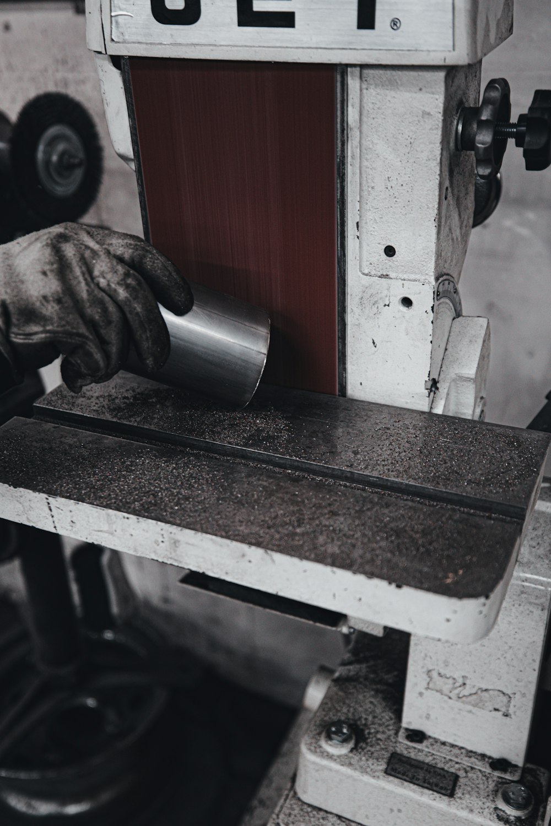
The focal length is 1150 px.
Q: hey which is further back, the red sanding belt at (249, 194) or the black machine part at (49, 163)
A: The black machine part.
Q: Where along the depth axis is the point at (144, 320), counting from the camera (inches)?
A: ~31 inches.
Q: depth of the adjustment knob at (486, 128)
Use inches.
A: ~30 inches.
Q: How far does the metal nameplate at (422, 774) lie from the point of view of this shot (inches)?
A: ~34 inches.
